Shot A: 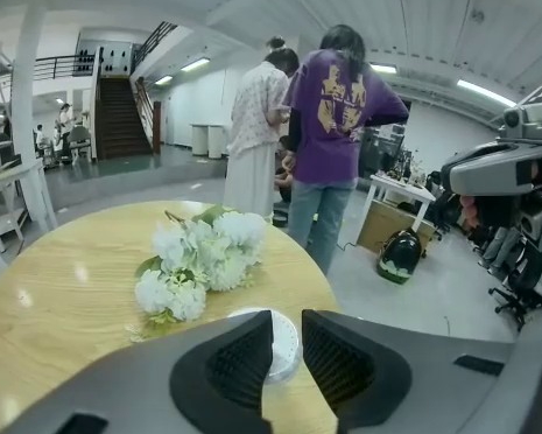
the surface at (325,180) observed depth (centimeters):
87
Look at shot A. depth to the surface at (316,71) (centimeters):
64
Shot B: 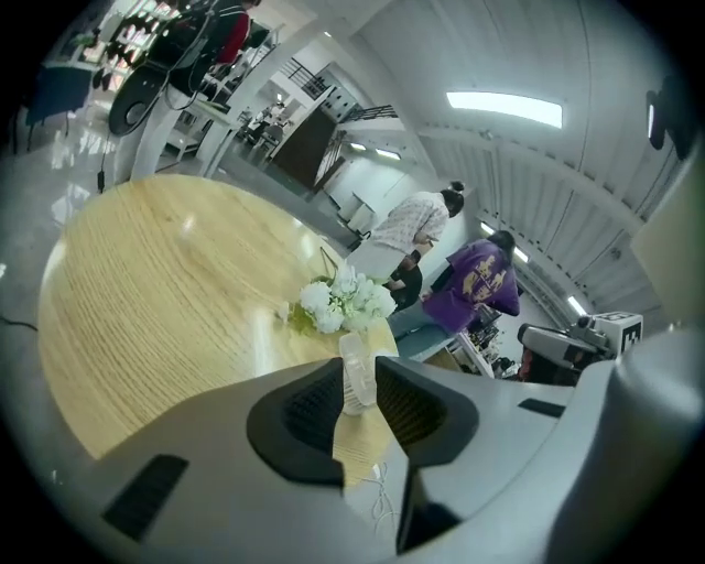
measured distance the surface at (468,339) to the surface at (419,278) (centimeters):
97
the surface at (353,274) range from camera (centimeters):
27
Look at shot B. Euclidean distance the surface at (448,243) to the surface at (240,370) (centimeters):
436
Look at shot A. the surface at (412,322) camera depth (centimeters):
96
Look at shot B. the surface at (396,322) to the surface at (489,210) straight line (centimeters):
373
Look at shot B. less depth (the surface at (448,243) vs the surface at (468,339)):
surface at (468,339)
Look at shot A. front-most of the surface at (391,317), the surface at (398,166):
surface at (391,317)
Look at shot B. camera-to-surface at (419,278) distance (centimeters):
212
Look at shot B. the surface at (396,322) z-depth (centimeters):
122
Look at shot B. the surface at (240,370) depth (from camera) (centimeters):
12
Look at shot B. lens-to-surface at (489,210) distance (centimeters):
298
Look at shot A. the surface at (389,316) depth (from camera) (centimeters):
101
